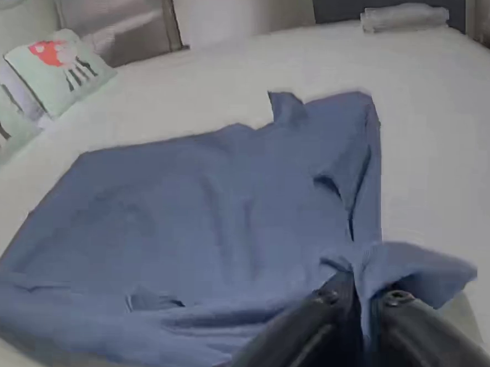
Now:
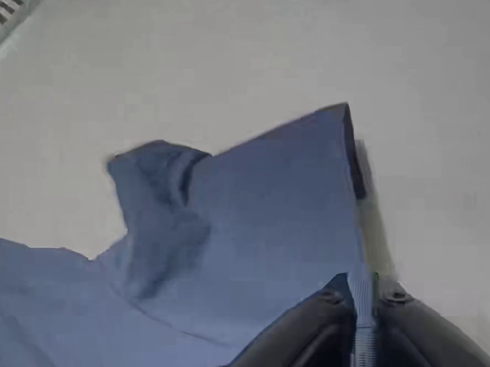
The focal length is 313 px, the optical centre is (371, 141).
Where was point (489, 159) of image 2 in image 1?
[442, 128]
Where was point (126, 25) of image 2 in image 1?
[225, 92]
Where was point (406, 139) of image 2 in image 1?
[402, 125]
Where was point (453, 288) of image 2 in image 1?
[426, 164]
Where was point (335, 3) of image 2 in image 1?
[362, 81]
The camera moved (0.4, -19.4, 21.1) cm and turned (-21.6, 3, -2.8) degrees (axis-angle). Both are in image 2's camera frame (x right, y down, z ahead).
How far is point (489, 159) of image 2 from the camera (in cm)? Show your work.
Match in image 1: (442, 128)
Lens distortion: too large to triangulate
Depth ≈ 21.0 cm
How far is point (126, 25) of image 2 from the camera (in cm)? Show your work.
Match in image 1: (225, 92)
Lens distortion: too large to triangulate
Depth ≈ 35.3 cm
